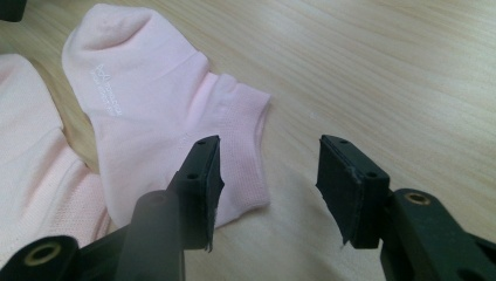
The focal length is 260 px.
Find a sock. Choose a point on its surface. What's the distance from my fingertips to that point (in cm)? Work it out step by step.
Where the fingertips would meet: at (267, 155), depth: about 11.2 cm
Sock: at (157, 103), depth: about 15.3 cm
Forward = object depth - fingertip depth = 15.3 - 11.2 = 4.1 cm
Right of the fingertips: about -6.3 cm
Down from the fingertips: about -2.9 cm
Straight-line distance = sqrt(forward^2 + right^2 + down^2) = sqrt(4.1^2 + (-6.3)^2 + (-2.9)^2) = 8.1 cm
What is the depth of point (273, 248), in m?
0.110
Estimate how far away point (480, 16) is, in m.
0.184
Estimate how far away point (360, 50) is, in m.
0.170
